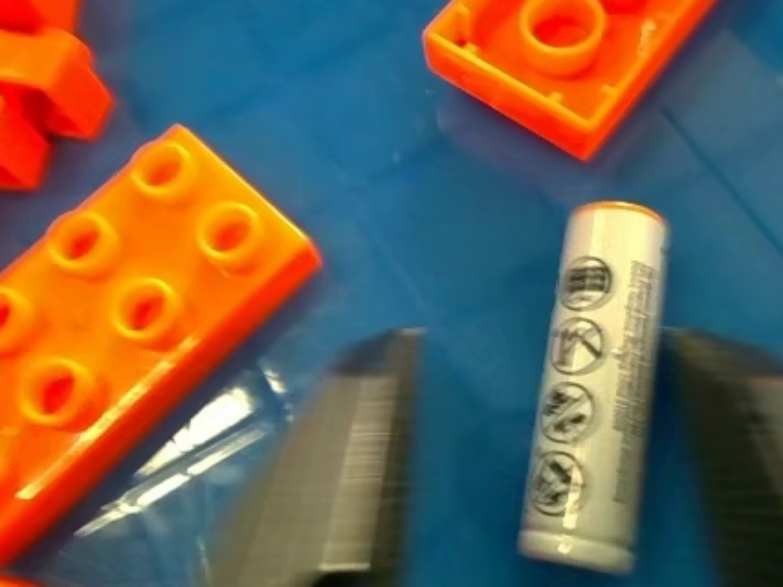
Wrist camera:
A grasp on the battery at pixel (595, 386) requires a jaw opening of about 15 mm.
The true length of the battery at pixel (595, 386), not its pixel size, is 50 mm.
